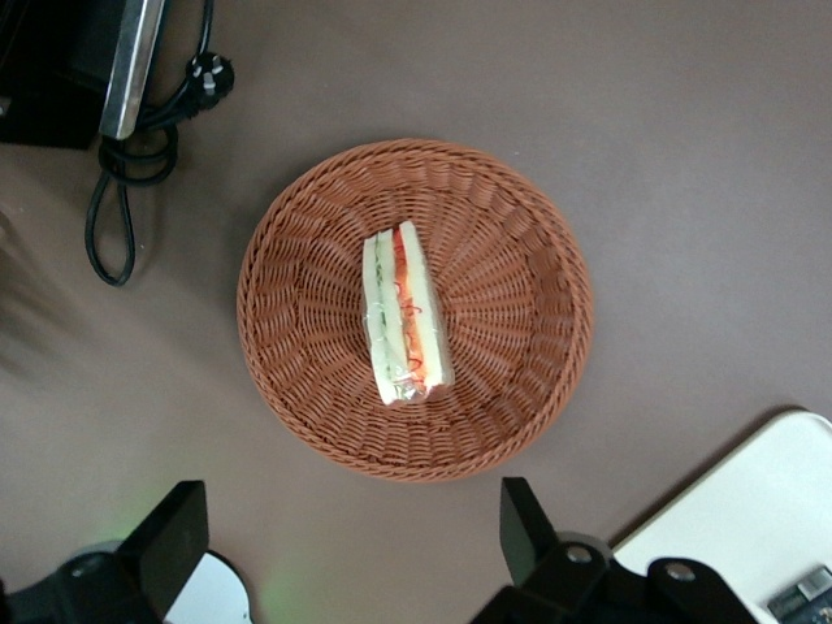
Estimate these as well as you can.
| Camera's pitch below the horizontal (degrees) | 75 |
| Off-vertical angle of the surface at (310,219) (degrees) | 29 |
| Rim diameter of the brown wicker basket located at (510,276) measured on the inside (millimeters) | 273 |
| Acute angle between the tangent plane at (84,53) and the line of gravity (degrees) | 84 |
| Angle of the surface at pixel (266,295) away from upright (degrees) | 30 |
